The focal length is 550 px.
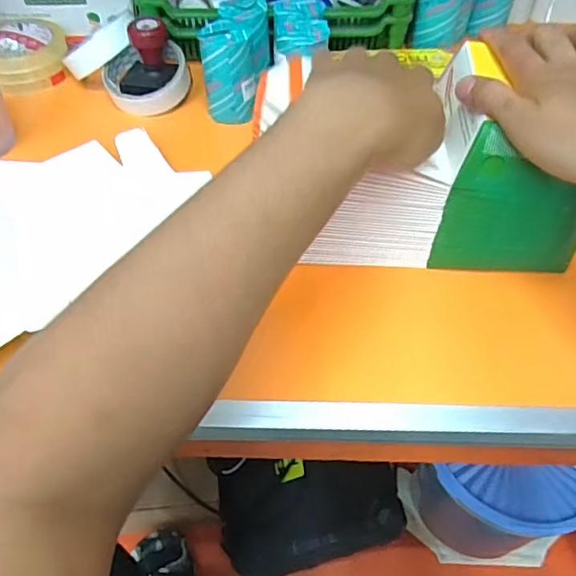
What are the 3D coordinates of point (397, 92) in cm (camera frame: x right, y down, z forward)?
(6.0, -10.7, 30.4)

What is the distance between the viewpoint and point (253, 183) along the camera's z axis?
0.257 meters

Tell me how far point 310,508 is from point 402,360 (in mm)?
491

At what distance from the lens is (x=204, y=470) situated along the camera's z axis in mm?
877

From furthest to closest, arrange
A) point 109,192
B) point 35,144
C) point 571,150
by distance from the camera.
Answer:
point 35,144, point 109,192, point 571,150

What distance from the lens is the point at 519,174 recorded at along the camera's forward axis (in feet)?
1.166

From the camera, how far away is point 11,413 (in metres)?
0.209

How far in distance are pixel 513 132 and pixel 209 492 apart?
732mm

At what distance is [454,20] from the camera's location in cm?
62.3

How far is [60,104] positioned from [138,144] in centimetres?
18.0

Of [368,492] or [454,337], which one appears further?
[368,492]

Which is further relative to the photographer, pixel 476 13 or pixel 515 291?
pixel 476 13

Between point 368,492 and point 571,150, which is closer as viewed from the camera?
point 571,150

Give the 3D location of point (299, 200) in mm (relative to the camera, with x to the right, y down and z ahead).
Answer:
(6, -42, 264)

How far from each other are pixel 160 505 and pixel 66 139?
57.2cm

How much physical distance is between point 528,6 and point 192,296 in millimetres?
683

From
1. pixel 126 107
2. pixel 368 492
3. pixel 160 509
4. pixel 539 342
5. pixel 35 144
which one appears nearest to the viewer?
pixel 539 342

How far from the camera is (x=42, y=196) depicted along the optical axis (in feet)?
1.553

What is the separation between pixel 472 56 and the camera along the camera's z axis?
381 mm

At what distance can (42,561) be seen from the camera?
18.6cm

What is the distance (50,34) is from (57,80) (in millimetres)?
63

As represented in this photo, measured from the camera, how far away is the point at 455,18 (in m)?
0.621

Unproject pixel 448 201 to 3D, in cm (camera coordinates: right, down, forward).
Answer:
(11.1, -6.0, 38.6)
